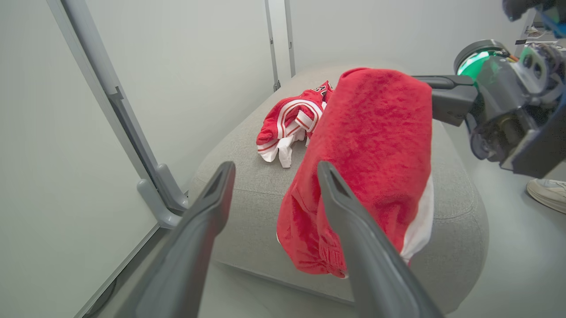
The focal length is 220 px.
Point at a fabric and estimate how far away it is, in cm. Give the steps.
Location: (277, 139)
Edge pixels: (272, 161), (306, 90)
Size in the image = √((306 - 272)² + (161 - 90)²) = 79 px
Physical size ≈ 15.3 cm
Depth = focal length · physical size / size in the image = 220 · 15.3 / 79 = 42.6 cm
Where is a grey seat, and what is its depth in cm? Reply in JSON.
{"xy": [447, 265], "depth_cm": 28.7}
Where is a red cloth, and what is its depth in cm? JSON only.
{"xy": [372, 136], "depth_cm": 15.4}
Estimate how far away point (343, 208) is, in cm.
7.7
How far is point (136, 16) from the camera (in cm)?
56.4
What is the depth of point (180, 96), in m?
0.74
